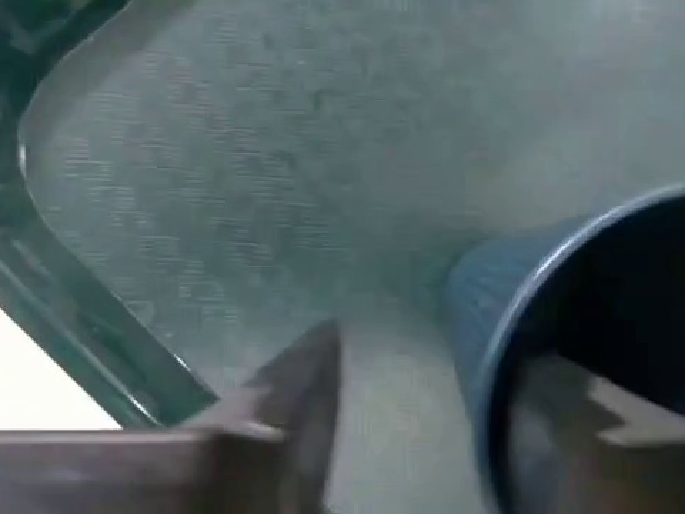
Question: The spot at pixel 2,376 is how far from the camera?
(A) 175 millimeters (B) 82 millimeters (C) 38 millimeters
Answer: A

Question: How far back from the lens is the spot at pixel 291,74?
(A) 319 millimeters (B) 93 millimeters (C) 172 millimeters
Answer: C

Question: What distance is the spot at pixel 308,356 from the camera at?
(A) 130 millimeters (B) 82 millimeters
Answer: B

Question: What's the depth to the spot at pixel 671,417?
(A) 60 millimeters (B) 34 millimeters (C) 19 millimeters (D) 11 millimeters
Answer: A

